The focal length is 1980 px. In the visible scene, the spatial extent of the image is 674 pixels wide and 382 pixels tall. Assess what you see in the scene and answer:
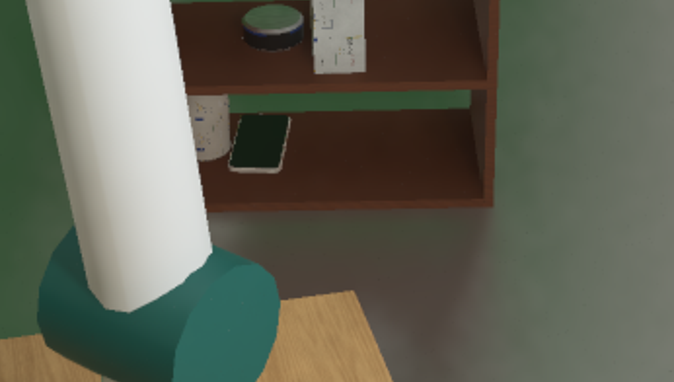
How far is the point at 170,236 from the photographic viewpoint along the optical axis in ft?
3.614

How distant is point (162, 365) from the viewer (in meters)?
1.118

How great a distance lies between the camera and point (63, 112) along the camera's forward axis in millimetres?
1052

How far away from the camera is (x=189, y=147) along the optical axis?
109.3cm

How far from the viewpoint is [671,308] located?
2553 millimetres
